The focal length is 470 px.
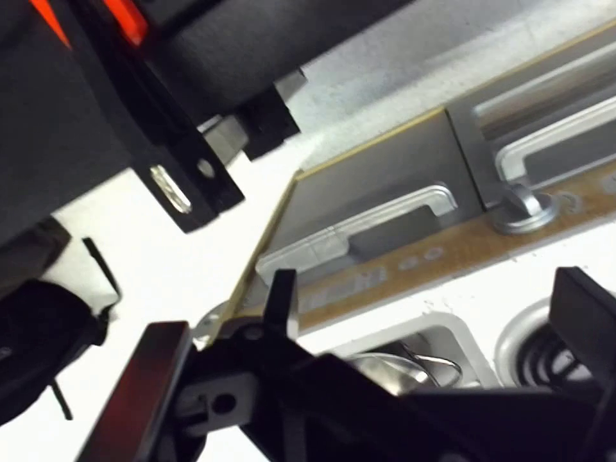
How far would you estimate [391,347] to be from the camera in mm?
433

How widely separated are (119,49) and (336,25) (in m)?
0.085

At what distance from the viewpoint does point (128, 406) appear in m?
0.091

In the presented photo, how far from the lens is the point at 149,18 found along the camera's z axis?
19.0 cm

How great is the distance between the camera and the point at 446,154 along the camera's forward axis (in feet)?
1.919

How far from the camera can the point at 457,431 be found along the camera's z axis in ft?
0.246

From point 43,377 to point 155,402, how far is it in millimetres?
1292

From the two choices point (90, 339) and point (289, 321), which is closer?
point (289, 321)

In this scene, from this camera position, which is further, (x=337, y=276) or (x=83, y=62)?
(x=337, y=276)

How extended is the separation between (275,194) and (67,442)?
4.239 feet

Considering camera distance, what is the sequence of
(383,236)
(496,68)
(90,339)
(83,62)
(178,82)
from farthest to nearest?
(90,339), (496,68), (383,236), (178,82), (83,62)

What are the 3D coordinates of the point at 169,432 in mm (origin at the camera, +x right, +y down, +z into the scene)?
(-25, 36, 87)

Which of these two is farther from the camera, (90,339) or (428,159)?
(90,339)

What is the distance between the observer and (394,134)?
2.732ft

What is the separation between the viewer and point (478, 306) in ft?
1.272

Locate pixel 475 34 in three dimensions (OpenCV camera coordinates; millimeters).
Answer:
(284, -332, 777)

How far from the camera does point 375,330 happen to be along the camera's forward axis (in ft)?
1.367

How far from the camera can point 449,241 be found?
0.426 metres

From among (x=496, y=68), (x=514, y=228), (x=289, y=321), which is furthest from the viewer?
(x=496, y=68)

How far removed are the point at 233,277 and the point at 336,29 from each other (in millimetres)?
1121

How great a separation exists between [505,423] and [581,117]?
0.432m

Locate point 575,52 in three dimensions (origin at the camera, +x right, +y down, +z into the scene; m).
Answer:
(0.391, -0.262, 0.662)

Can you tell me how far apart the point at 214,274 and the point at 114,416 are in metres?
1.210
